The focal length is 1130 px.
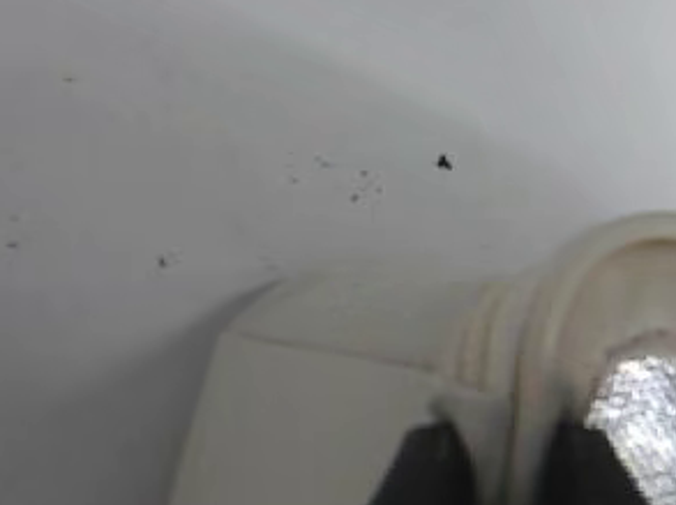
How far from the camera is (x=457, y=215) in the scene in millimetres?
268

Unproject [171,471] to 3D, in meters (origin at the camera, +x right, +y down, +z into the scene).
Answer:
(-0.035, 0.046, 0.250)

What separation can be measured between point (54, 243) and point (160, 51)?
0.047 m

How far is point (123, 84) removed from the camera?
0.825ft

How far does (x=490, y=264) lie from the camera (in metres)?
0.269

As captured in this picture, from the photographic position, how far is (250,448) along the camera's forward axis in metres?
0.237

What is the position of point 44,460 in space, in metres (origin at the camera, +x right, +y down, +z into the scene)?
(-0.059, 0.042, 0.244)

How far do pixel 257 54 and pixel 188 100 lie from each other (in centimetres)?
1.9

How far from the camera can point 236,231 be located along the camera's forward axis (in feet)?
0.838

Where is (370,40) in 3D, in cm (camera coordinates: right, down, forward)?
(0.7, -5.0, 26.5)

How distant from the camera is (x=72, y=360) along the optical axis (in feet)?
0.807

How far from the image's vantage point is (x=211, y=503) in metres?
0.239

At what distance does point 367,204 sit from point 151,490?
77 millimetres

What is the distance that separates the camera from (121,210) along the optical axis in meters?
0.250

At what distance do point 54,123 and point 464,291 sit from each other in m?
0.097

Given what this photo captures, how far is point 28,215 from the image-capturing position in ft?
0.805

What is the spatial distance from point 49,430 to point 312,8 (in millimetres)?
108

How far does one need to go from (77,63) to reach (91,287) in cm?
4.8
